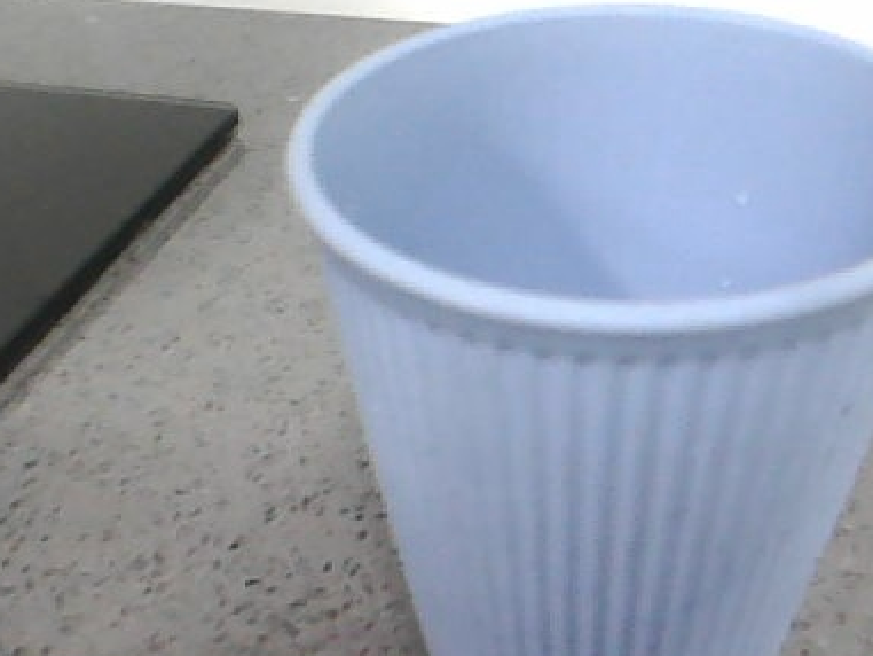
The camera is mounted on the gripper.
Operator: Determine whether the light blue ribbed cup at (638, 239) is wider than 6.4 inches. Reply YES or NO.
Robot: NO.
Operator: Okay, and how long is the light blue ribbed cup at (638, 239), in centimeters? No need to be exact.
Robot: Approx. 10 centimeters.
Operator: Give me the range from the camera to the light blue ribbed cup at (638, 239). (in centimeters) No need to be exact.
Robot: Approx. 19 centimeters.
